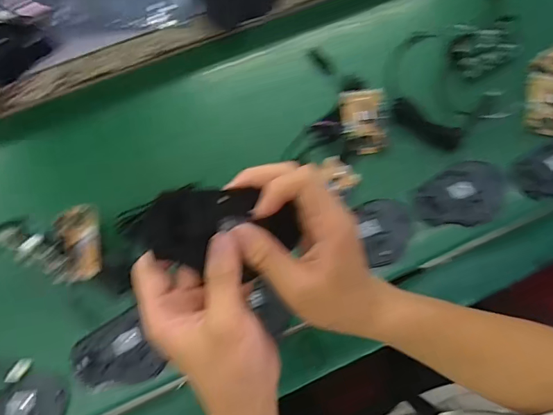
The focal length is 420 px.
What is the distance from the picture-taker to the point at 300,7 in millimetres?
621

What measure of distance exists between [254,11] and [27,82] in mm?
338

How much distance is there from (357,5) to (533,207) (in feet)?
1.229

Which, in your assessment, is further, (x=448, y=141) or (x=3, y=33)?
(x=3, y=33)

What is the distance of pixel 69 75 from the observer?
0.612 meters

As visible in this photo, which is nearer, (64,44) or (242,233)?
(242,233)

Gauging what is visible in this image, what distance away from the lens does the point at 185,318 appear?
28.6 centimetres

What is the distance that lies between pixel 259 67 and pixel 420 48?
0.223 m

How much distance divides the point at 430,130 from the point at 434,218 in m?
0.114

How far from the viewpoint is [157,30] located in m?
0.620

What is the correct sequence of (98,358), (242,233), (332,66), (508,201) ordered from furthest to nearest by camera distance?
(332,66) → (508,201) → (98,358) → (242,233)

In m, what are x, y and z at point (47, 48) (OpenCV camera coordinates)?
(-0.326, -0.227, 0.622)

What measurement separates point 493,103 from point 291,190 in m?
0.370

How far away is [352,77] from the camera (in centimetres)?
53.7

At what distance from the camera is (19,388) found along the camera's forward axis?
0.448 meters

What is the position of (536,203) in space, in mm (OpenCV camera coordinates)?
(310, -5, 474)

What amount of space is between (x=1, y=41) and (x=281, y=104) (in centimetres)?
39.6

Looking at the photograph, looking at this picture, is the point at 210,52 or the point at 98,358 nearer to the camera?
the point at 98,358

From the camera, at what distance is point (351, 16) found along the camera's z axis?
59.8 cm

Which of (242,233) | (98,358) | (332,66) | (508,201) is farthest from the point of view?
(332,66)

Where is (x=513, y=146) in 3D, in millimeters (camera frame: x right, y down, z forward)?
(290, -74, 489)

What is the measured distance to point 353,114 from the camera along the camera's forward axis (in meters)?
0.520

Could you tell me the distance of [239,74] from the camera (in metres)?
0.589
